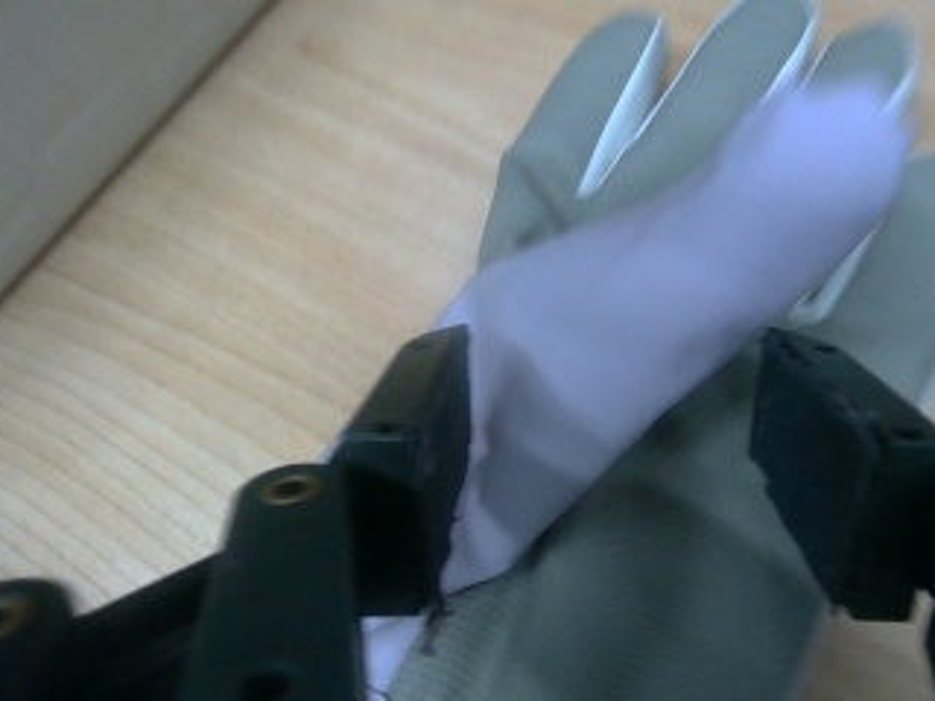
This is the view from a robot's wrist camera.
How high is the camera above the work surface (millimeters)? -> 147 millimetres
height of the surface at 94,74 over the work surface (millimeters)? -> 28 millimetres
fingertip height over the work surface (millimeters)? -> 41 millimetres
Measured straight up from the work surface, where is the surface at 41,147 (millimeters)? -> 24 millimetres
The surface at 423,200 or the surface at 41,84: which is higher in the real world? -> the surface at 41,84
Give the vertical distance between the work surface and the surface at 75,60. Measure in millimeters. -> 34 millimetres
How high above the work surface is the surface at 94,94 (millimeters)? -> 24 millimetres
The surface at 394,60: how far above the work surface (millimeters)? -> 0 millimetres
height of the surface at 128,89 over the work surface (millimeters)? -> 18 millimetres
